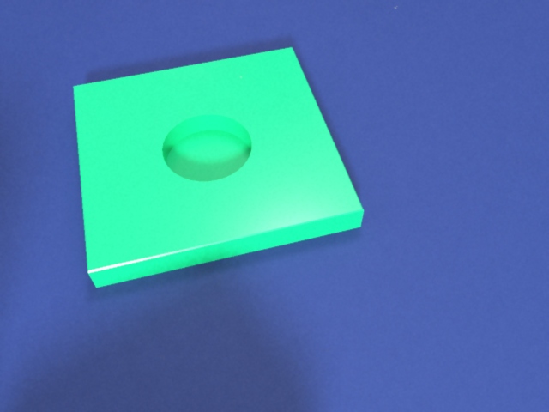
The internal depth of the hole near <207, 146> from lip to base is 0.01 m.
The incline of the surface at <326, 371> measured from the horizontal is 0°.
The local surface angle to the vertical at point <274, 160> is 90°.
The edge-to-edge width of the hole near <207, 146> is 0.04 m.
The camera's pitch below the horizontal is 54°.
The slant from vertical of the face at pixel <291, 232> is 0°.
